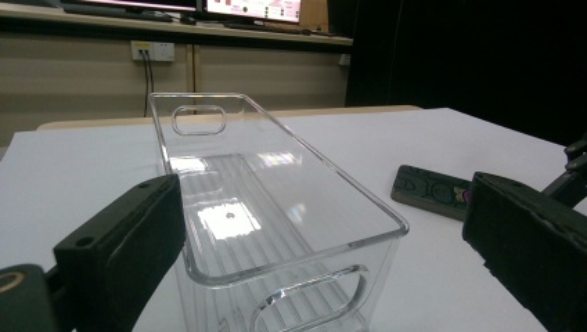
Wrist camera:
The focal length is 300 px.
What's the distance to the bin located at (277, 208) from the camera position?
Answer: 26.9 centimeters
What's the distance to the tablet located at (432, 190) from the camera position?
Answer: 31.1 centimeters
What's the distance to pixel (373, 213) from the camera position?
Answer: 15.9 centimeters
